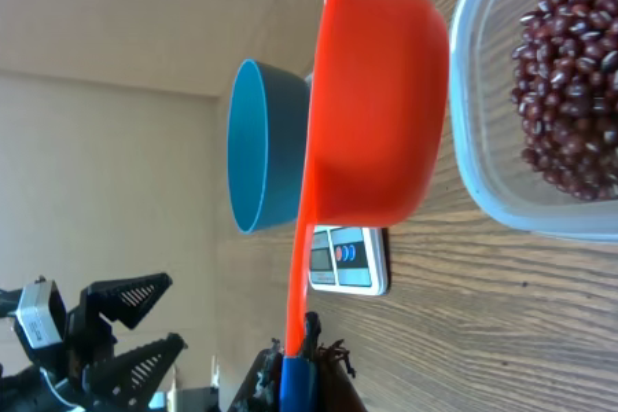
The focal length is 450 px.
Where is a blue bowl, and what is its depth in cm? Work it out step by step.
Position in the image: (279, 89)
Endpoints: (262, 228), (271, 66)
Size in the image = √((271 - 262)² + (228 - 66)²) = 162 px
Physical size ≈ 14.2 cm
Distance from the camera = focal length × physical size / size in the image = 450 × 14.2 / 162 = 39.4 cm
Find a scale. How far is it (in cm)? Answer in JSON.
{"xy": [346, 267], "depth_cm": 42.1}
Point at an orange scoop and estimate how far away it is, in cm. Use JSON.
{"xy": [379, 77], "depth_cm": 9.5}
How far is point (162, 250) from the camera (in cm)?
112.5
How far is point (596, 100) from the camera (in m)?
0.162
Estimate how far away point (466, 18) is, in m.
0.188
